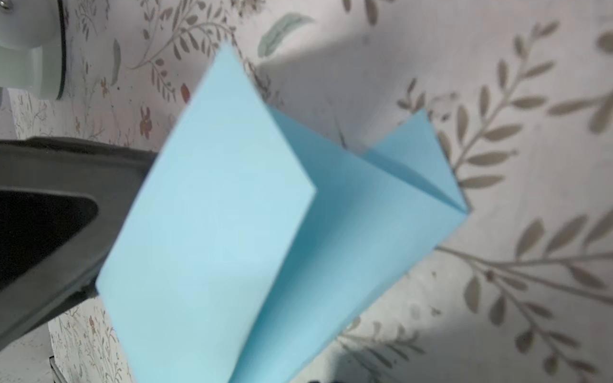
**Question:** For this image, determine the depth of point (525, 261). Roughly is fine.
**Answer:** Maybe 6 cm.

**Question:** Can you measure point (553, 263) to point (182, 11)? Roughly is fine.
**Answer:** 15 cm

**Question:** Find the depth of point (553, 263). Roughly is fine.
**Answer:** Point (553, 263) sits about 5 cm away.

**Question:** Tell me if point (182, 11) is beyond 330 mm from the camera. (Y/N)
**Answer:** N.

